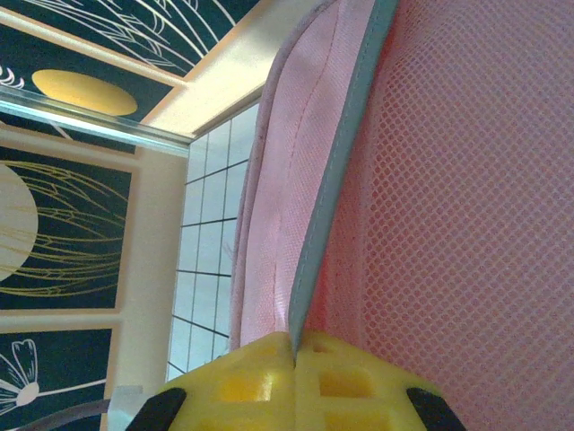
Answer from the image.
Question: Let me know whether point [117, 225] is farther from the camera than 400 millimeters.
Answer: Yes

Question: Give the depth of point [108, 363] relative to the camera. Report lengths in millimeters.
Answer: 757 millimeters

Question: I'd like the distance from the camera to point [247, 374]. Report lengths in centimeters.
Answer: 7.0 centimeters

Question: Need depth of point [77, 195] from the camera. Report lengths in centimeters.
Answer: 75.0 centimeters

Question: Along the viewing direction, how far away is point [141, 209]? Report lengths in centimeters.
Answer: 82.5 centimeters

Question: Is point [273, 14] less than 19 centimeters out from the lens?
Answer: No

